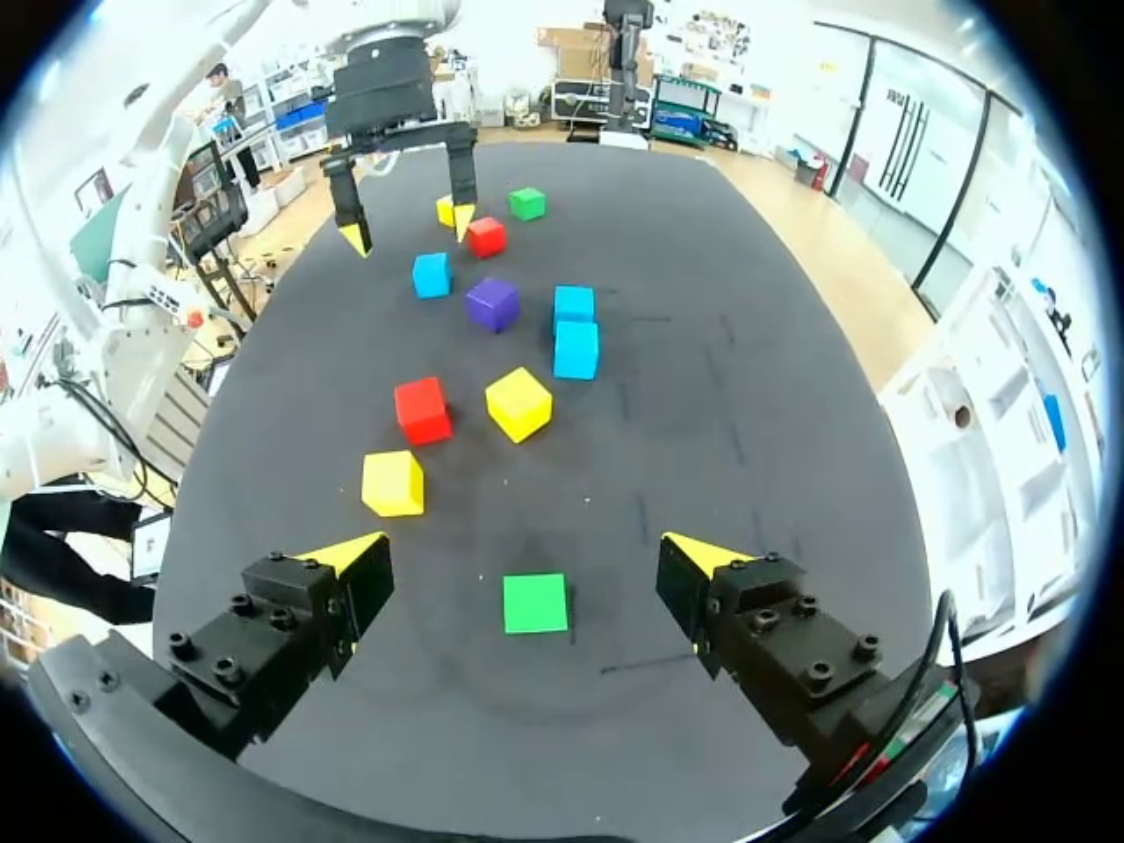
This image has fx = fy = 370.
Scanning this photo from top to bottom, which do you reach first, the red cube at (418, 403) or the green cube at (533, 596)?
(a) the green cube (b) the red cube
(b)
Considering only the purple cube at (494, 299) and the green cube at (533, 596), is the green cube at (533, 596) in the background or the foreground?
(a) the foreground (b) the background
(a)
